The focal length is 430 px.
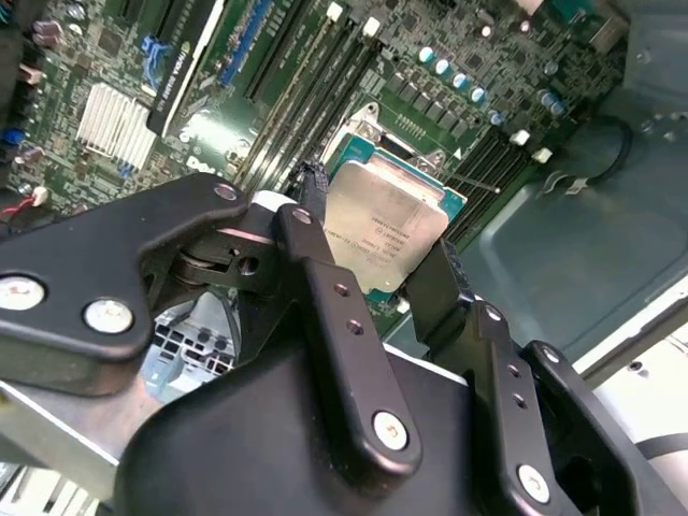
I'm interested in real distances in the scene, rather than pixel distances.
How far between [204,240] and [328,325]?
0.041m

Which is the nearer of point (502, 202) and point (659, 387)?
point (502, 202)

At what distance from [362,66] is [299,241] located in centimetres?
19.3

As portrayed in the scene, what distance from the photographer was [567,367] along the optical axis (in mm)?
115

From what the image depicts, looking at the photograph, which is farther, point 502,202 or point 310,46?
point 502,202

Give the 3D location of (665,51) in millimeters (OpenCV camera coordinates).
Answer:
(138, -87, 180)

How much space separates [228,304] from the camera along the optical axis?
33.1cm

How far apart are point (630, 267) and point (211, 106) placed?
252 mm

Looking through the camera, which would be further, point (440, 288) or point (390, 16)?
point (390, 16)

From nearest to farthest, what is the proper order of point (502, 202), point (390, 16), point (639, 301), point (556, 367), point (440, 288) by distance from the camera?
point (556, 367) < point (440, 288) < point (639, 301) < point (390, 16) < point (502, 202)

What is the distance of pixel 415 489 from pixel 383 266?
98mm

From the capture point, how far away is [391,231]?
0.489ft

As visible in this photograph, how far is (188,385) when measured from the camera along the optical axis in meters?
0.289

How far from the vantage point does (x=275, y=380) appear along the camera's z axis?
0.070 metres

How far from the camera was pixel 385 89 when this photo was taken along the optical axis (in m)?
0.268

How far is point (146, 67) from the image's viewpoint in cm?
25.9

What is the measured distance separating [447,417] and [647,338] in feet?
0.456

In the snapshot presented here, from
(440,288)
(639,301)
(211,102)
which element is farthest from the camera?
(211,102)

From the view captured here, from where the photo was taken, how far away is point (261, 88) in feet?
0.872

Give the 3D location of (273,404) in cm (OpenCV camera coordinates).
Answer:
(-1.1, 2.3, 6.5)

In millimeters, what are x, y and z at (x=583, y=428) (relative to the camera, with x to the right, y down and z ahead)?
(56, 40, 97)

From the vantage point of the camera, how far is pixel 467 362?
10.6 centimetres
